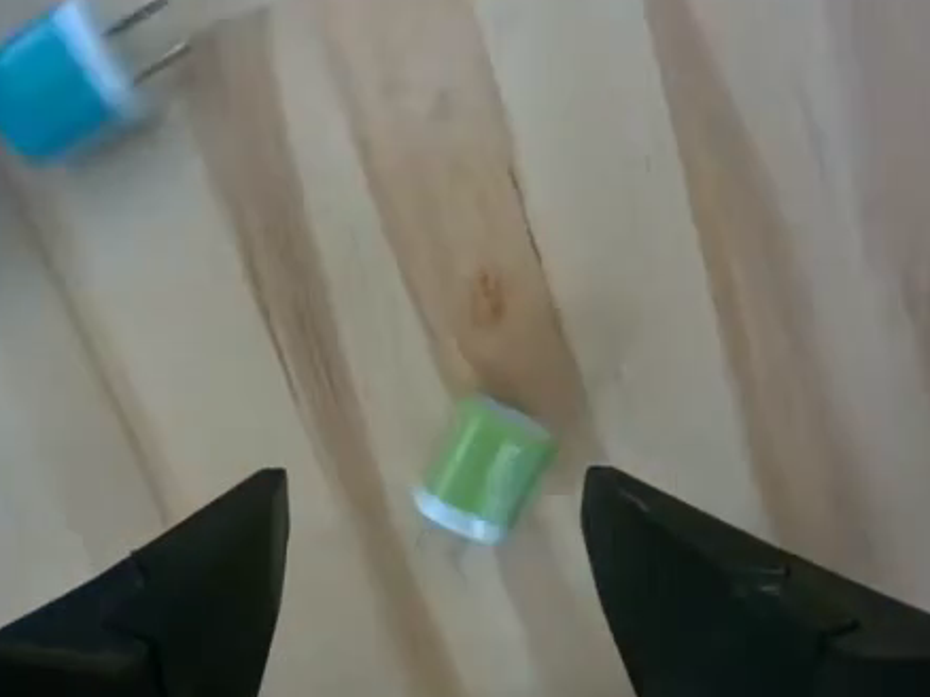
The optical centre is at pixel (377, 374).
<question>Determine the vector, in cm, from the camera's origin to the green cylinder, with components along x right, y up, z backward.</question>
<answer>(3.1, -2.8, -20.1)</answer>
